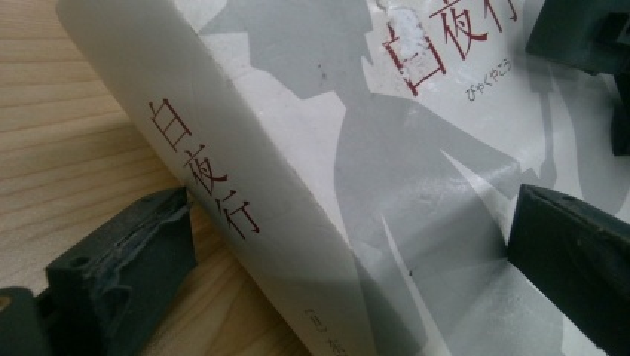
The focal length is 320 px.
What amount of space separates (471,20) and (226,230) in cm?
9.7

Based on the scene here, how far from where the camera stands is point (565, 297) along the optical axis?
0.226 ft

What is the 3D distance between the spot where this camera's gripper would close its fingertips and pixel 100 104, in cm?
10.0

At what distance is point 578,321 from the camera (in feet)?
0.22

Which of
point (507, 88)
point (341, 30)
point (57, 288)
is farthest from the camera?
point (507, 88)

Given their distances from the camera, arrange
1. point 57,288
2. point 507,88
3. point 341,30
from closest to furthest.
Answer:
point 57,288 → point 341,30 → point 507,88

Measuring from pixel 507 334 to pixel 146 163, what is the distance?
0.13m

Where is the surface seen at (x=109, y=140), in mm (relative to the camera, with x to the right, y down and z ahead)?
(-76, -14, 118)

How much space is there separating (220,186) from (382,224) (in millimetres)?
40

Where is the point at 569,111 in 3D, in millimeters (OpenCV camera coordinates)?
(95, -25, 120)

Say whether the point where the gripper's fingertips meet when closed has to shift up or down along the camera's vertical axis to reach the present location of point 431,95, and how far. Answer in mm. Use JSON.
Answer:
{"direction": "up", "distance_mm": 31}

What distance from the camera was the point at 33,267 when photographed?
8.5 centimetres

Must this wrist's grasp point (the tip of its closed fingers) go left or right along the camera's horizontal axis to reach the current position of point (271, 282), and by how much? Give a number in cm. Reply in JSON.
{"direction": "left", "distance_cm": 2.0}

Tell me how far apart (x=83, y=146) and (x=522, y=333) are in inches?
6.05

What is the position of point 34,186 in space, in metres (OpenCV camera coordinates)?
(-0.084, 0.002, 0.095)

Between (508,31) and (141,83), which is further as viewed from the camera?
(508,31)

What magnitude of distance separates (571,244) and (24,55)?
0.18 meters

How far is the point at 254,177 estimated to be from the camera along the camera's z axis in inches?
2.89

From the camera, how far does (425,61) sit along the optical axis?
9.0cm

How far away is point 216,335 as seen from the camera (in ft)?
0.34

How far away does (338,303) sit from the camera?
77mm

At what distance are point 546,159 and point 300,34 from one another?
0.09 metres

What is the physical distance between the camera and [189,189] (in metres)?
0.08

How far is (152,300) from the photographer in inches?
2.76

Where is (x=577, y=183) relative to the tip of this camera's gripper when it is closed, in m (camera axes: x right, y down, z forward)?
(0.087, -0.006, 0.004)

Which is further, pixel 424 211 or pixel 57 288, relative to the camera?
pixel 424 211
